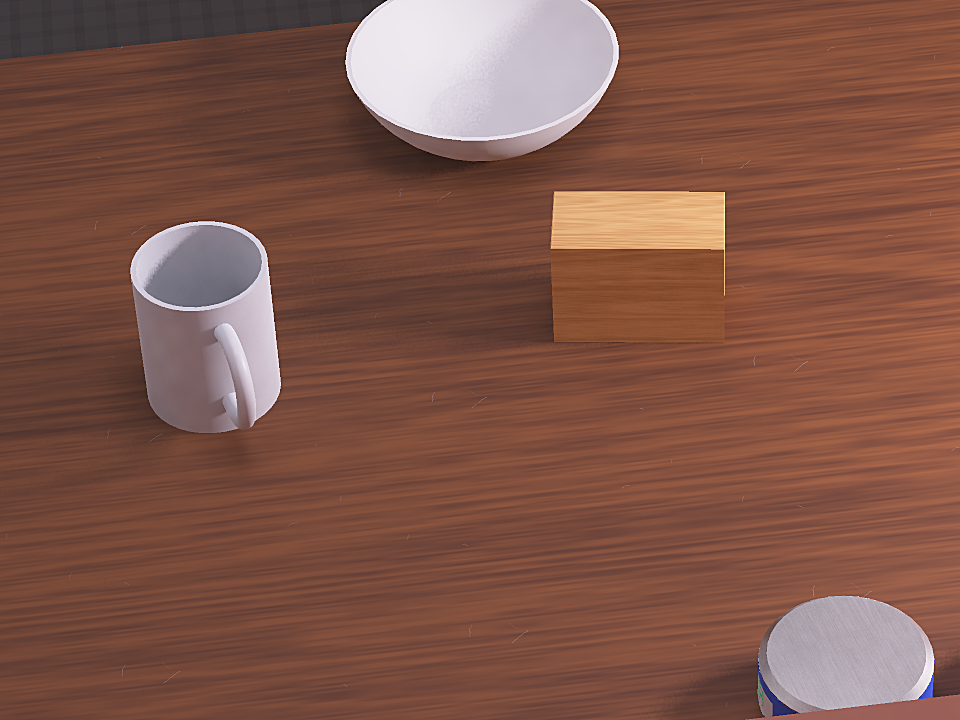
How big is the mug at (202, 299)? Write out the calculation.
Physical span ≈ 11.3 cm
Opposite edges: (194, 222), (217, 432)
Span in the image = √((217 − 194)² + (432 − 222)²) = 211 px
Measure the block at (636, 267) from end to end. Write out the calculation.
Physical span ≈ 9.3 cm
Opposite edges: (551, 267), (724, 267)
Span in the image = 724 − 551 = 173 px
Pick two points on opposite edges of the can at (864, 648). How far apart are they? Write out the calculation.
Physical span ≈ 8.3 cm
Opposite edges: (758, 661), (928, 641)
Span in the image = √((928 − 758)² + (661 − 641)²) = 171 px
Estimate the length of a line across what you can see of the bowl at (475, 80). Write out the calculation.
Physical span ≈ 15.0 cm
Opposite edges: (349, 80), (610, 80)
Span in the image = 610 − 349 = 261 px
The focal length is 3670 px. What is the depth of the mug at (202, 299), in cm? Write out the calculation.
Depth = focal length × physical span / span in the image = 3670 × 11.3 / 211 = 196.5 cm
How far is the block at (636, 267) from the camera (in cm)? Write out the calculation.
Depth = focal length × physical span / span in the image = 3670 × 9.3 / 173 = 197.3 cm
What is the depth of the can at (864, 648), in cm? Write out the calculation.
Depth = focal length × physical span / span in the image = 3670 × 8.3 / 171 = 178.1 cm
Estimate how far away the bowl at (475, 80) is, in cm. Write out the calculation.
Depth = focal length × physical span / span in the image = 3670 × 15.0 / 261 = 210.9 cm
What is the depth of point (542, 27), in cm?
217.5
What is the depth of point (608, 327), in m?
1.99
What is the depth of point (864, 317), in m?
2.01
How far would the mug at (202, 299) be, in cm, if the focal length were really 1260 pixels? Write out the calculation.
Depth = focal length × physical span / span in the image = 1260 × 11.3 / 211 = 67.5 cm
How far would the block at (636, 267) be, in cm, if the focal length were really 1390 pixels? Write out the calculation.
Depth = focal length × physical span / span in the image = 1390 × 9.3 / 173 = 74.7 cm
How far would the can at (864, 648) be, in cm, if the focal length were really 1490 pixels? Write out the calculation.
Depth = focal length × physical span / span in the image = 1490 × 8.3 / 171 = 72.3 cm
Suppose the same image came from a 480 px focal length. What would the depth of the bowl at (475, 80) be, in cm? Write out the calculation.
Depth = focal length × physical span / span in the image = 480 × 15.0 / 261 = 27.6 cm
